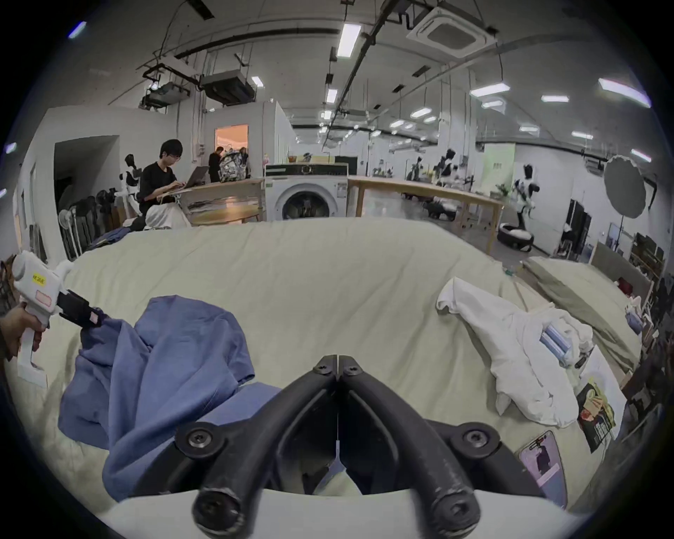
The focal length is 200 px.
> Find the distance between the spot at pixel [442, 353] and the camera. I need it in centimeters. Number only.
25.8
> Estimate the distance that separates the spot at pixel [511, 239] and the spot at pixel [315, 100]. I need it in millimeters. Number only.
7813
